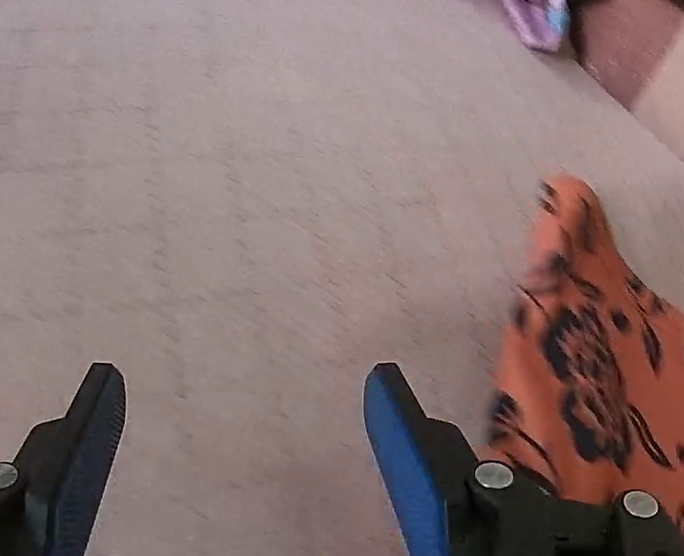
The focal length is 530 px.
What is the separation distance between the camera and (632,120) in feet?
1.52

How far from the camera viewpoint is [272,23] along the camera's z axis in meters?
0.30

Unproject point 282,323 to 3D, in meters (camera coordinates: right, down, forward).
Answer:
(-0.022, 0.017, 0.198)

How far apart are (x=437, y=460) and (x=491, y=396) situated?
0.14 meters

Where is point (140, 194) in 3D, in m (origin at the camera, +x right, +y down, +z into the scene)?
(-0.081, -0.034, 0.201)

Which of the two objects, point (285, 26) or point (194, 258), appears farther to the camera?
point (285, 26)

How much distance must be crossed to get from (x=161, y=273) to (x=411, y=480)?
132 mm

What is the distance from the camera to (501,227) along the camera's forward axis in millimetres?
277

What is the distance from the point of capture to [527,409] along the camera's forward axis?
180mm

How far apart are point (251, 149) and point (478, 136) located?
0.15 meters

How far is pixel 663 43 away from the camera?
1.456 ft

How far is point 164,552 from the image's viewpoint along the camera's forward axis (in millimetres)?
140

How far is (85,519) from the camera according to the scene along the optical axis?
0.249ft

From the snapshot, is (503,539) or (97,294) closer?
(503,539)

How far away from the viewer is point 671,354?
25.7 centimetres

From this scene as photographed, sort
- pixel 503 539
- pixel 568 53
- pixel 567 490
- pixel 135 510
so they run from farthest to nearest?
pixel 568 53, pixel 567 490, pixel 135 510, pixel 503 539

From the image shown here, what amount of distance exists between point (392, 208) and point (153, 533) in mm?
176

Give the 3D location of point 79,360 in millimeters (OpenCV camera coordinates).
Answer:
(-86, 29, 159)

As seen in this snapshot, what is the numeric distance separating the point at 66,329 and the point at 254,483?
8.2cm

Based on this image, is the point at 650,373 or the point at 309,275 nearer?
the point at 309,275

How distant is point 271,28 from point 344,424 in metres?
0.23

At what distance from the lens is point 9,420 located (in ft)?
0.46

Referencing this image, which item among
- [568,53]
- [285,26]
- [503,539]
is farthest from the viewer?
[568,53]
